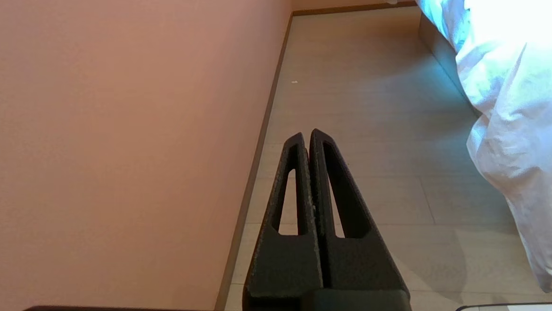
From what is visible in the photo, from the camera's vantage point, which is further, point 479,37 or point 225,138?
point 225,138

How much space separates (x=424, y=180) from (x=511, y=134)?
49.6 centimetres

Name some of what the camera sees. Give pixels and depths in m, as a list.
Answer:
- duvet (521, 99): 0.490 m

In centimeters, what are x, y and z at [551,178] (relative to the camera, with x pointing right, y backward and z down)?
(41.6, -45.0, 3.5)

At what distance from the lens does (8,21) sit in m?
0.266

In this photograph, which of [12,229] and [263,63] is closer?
[12,229]

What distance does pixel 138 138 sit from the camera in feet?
1.468

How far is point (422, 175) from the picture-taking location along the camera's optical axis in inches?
39.07

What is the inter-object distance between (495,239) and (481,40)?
0.523 meters

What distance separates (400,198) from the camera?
93.3 cm

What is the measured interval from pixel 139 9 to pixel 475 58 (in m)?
0.591

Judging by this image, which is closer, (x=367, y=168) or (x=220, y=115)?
(x=220, y=115)

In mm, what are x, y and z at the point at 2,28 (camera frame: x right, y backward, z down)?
(-230, -262, -107)

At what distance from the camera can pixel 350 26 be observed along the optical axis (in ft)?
7.032

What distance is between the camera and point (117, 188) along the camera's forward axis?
397mm

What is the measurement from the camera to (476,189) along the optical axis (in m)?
0.918

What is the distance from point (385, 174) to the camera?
1.018 meters

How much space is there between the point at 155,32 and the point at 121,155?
0.713 ft
